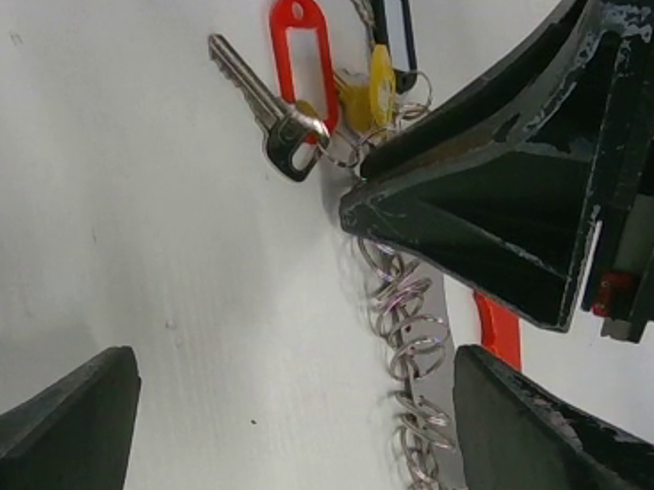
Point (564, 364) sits 15 inches from the camera.
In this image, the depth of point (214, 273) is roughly 8 inches.
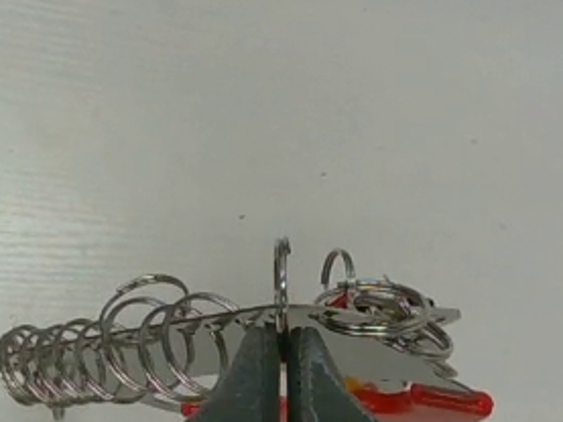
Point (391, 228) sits 14 inches from the camera.
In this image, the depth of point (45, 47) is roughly 13 inches.
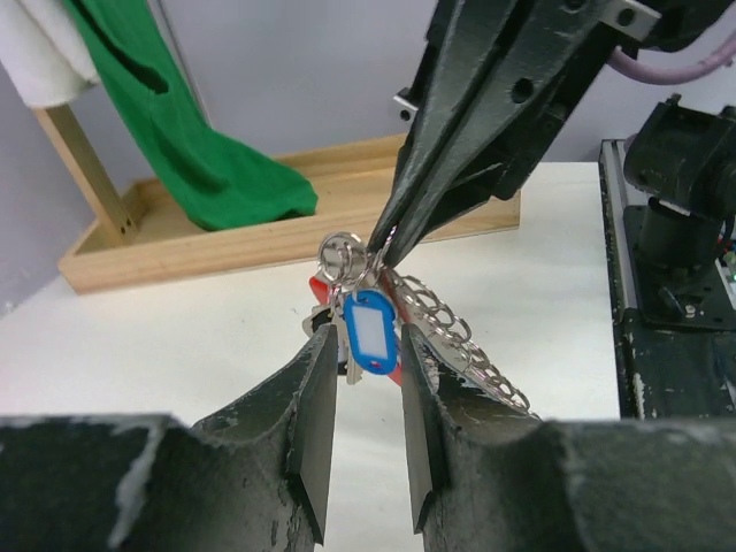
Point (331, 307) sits 7 inches from the camera.
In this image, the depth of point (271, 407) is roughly 3 inches.
